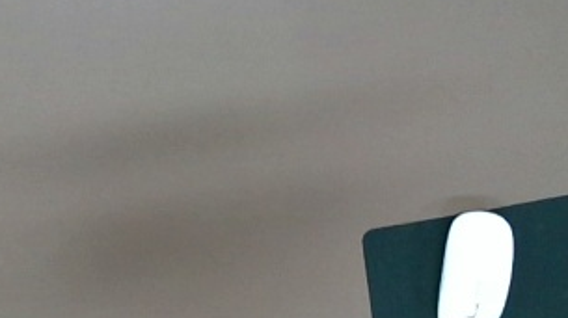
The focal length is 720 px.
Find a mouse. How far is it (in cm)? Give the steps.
Pixel: (475, 270)
Opposite edges: (441, 267), (510, 276)
Size in pixels = sqrt((510 - 441)^2 + (276 - 267)^2) = 70 px
Actual size: about 6.1 cm
Distance from the camera = focal length * actual size / size in pixels = 720 * 6.1 / 70 = 62.7 cm
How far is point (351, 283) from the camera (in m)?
0.640
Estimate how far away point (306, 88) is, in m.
0.601
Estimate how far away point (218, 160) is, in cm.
61.3
